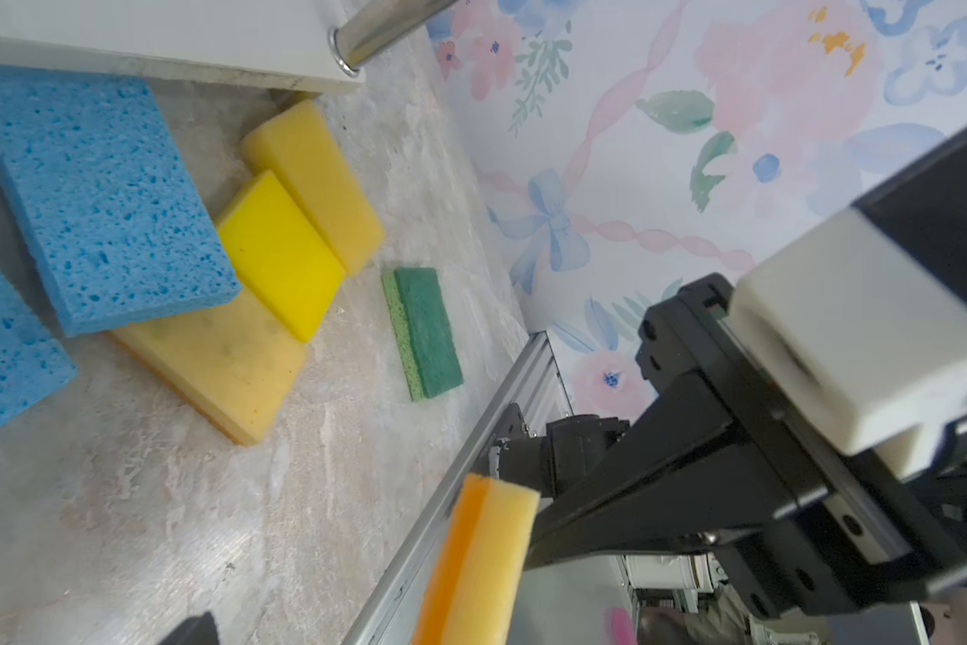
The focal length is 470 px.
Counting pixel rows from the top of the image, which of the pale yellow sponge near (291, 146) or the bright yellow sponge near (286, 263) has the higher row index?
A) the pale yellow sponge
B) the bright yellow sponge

B

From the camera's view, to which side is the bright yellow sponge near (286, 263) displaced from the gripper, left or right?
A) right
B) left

B

